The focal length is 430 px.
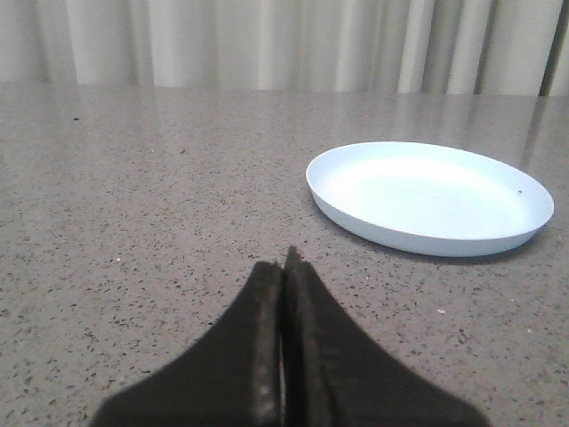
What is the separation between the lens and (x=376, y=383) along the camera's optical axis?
2.58 inches

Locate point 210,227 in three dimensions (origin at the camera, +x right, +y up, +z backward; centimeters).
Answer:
(-5.3, -2.4, -31.0)

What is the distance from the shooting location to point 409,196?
36.9 cm

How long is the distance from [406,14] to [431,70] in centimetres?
10.6

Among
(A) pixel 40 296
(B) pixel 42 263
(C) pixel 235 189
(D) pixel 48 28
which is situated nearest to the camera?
(A) pixel 40 296

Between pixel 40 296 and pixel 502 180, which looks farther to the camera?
pixel 502 180

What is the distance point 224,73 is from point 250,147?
1.057ft

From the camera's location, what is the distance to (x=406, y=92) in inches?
29.70

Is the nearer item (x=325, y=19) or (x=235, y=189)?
(x=235, y=189)

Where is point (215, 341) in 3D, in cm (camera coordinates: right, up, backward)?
(-1.2, -2.6, -7.7)

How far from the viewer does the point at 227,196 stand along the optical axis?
35.8cm

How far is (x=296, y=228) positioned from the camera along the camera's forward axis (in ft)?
1.027

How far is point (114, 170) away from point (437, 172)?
301 mm

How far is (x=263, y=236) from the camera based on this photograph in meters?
0.301

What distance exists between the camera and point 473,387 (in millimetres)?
191

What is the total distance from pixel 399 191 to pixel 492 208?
0.242ft

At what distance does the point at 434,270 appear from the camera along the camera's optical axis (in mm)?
270

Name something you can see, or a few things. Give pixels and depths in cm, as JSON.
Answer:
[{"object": "round shallow pale blue-white plate", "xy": [431, 196], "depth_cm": 37.0}, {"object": "grey speckled stone worktop", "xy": [160, 196], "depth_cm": 35.4}]
